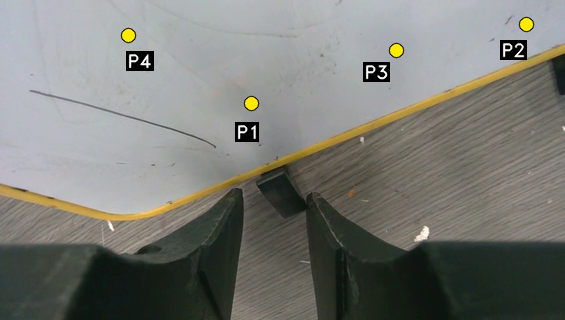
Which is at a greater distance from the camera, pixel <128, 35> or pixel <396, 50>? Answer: pixel <396, 50>
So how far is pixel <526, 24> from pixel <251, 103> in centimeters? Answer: 9.1
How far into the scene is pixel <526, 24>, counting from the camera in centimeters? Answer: 9.1
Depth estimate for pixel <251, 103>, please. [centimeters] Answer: 9.4
